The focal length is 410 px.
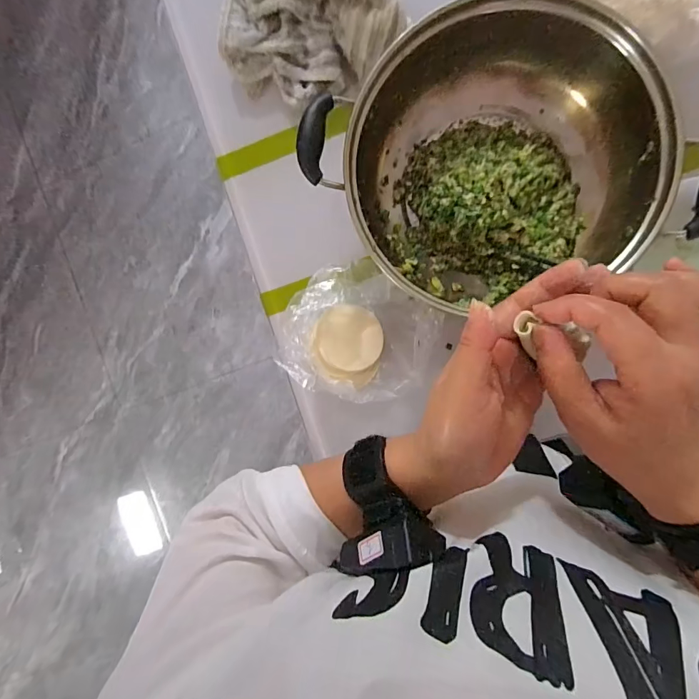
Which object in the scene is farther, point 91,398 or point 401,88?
point 91,398

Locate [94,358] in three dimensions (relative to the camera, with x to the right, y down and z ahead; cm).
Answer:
(-83.1, 3.0, 133.4)

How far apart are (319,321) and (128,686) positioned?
34.8cm

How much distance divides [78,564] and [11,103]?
1.594m

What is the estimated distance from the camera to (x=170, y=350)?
51.30 inches

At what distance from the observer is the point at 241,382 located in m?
1.302

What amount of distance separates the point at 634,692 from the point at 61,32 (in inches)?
77.61

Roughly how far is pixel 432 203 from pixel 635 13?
0.793ft

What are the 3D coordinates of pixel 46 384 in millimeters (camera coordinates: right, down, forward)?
(-1001, 115, 1353)

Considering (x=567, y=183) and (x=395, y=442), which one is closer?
(x=395, y=442)

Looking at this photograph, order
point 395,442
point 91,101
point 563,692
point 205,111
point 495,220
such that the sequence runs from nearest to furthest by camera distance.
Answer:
point 563,692 → point 395,442 → point 495,220 → point 205,111 → point 91,101

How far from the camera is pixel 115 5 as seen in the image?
1.298 m

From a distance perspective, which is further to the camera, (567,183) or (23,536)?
(23,536)

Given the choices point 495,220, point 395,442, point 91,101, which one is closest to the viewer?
point 395,442

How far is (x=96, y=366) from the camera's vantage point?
1340mm

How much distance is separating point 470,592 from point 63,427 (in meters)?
1.570

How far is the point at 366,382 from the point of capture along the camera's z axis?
0.494m

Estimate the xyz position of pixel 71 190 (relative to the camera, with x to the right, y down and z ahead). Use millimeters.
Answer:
(-906, -518, 1333)

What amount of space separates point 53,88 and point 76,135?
195 mm

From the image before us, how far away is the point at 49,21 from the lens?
1339 mm

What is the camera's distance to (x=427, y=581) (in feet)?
0.691

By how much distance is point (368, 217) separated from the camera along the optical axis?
46.1 cm

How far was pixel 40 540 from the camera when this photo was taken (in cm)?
144.0
